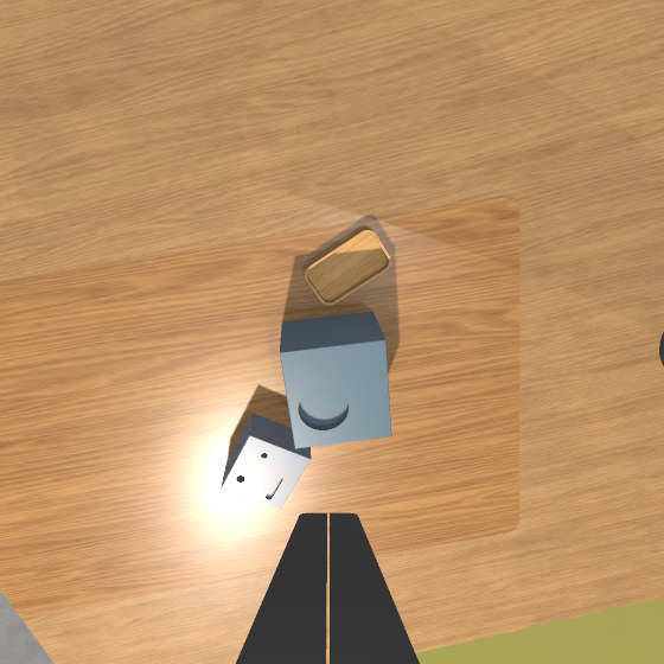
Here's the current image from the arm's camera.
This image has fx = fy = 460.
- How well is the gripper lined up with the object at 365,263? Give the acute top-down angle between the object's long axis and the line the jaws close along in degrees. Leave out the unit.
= 34
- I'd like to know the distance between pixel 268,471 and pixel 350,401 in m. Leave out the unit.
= 0.109
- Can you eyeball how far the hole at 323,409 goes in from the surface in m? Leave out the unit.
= 0.007
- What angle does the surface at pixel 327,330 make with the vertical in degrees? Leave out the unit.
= 0
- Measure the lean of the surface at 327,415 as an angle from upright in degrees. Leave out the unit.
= 90
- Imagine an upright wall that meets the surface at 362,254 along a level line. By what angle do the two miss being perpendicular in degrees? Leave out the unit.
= 0
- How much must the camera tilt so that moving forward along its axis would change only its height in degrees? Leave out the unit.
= 23
